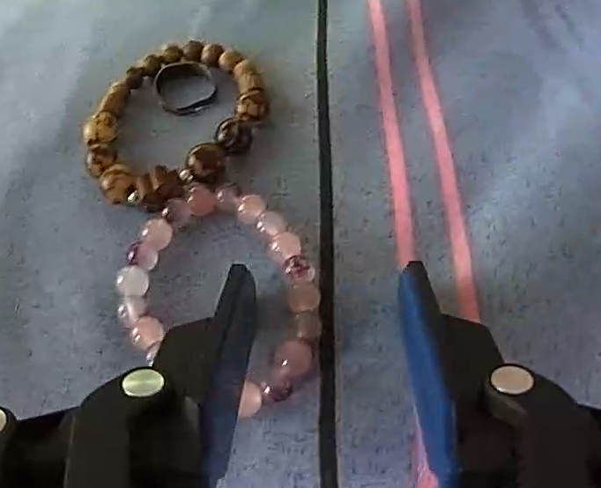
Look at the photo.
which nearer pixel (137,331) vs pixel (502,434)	Pixel (502,434)
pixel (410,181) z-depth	15.1 cm
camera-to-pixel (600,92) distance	16.3 cm
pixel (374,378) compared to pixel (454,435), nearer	Pixel (454,435)
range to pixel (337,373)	12.4 cm
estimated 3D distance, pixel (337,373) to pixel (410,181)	5.9 cm
